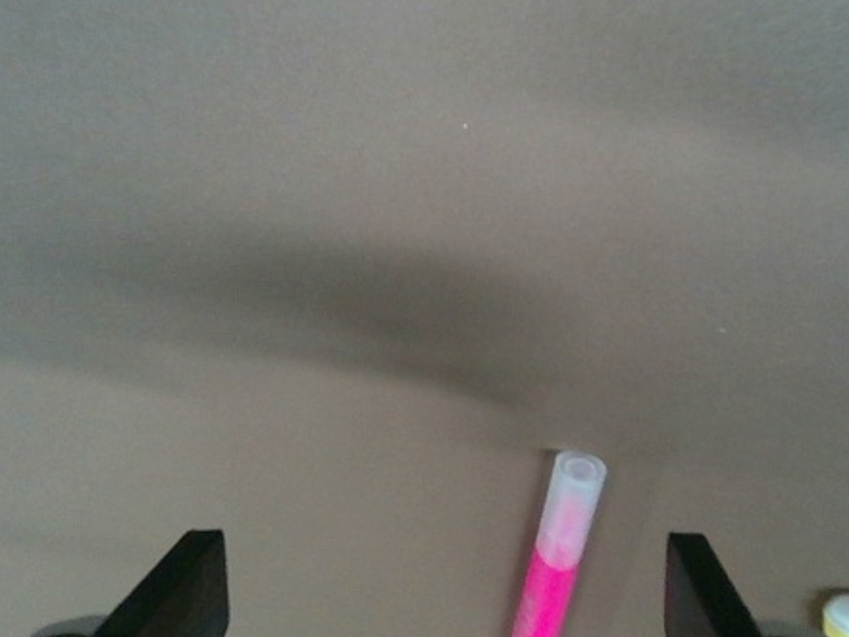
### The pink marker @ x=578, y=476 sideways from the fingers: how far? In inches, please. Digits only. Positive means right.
1.4

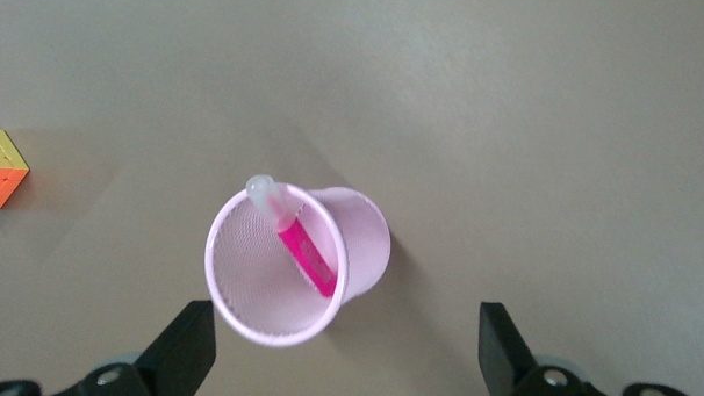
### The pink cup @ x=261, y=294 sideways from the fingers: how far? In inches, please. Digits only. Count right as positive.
-2.4

